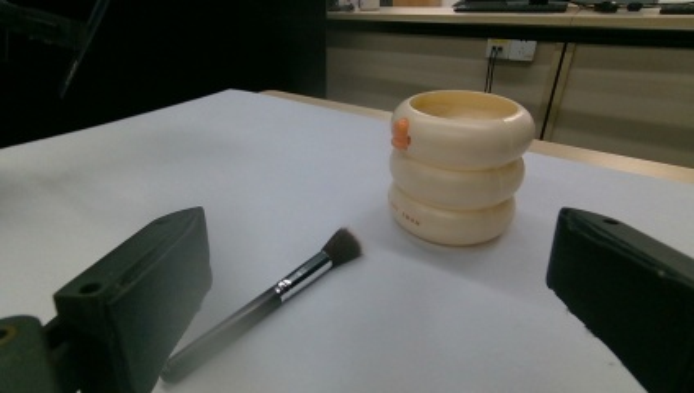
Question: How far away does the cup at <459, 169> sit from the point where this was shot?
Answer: 24.1 centimeters

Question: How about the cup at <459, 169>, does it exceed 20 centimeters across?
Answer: no

